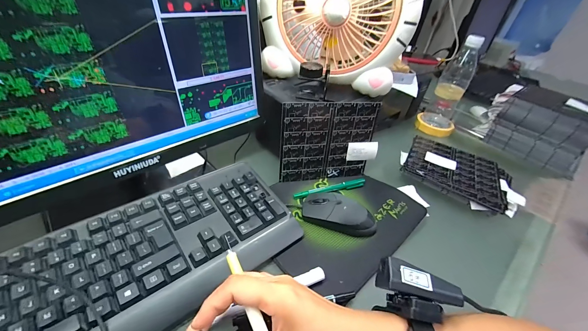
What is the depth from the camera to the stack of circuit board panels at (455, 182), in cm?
50.6
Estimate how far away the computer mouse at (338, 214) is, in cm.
37.6
